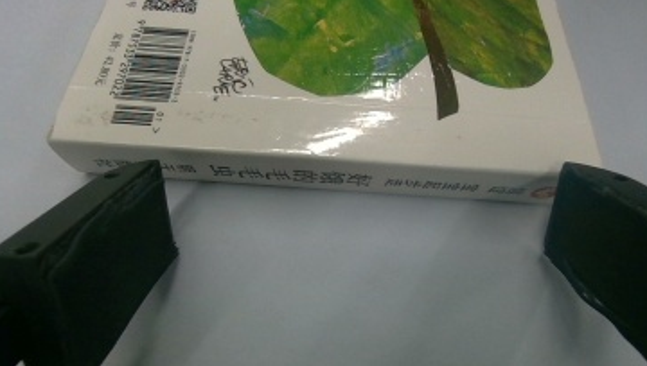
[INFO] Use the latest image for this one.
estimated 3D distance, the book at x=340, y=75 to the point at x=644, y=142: 4 inches.
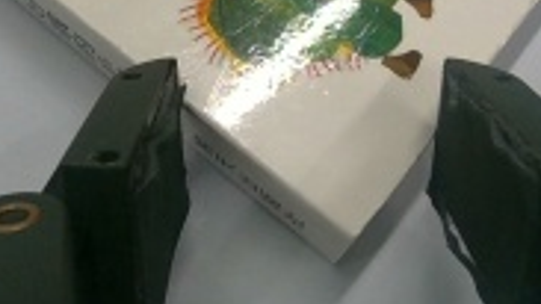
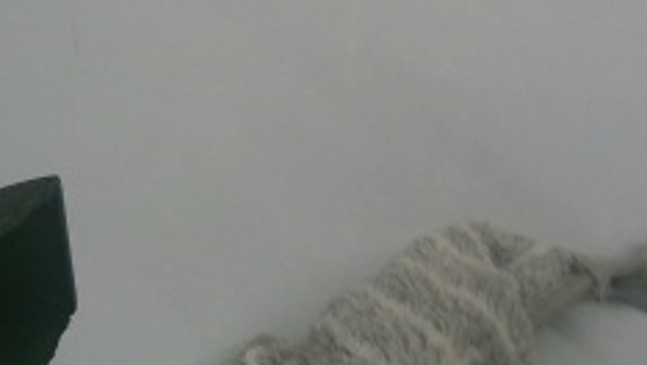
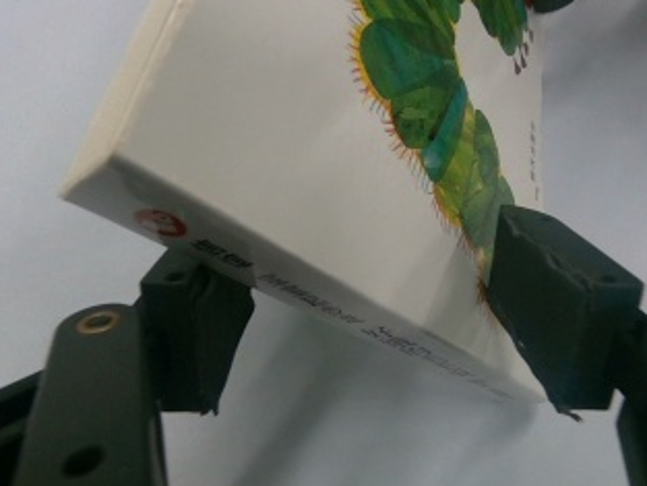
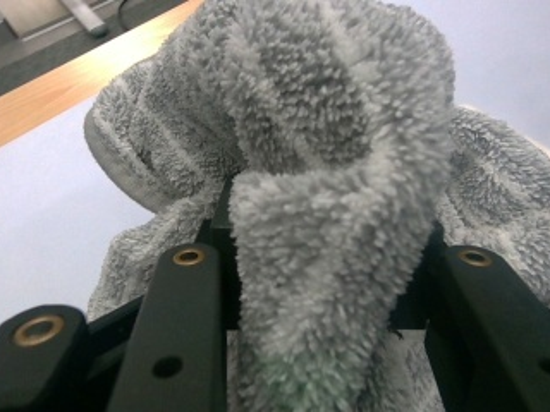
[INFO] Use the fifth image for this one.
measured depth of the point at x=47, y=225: 11 inches.
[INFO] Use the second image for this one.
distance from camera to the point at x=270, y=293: 4 inches.
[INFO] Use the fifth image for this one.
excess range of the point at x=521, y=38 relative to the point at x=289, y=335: 11 inches.
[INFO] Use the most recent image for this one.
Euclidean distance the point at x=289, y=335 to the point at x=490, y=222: 3 inches.
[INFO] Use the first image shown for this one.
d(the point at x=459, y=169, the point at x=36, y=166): 4 inches.
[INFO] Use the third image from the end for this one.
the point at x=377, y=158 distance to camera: 9 inches.
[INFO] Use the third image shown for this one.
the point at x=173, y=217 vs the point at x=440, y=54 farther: The point at x=440, y=54.
